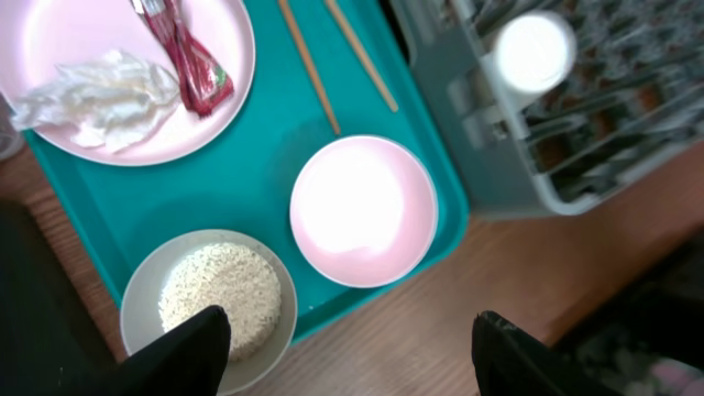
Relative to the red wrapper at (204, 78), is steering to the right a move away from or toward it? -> away from
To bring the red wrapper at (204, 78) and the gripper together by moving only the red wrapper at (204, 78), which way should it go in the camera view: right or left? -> right
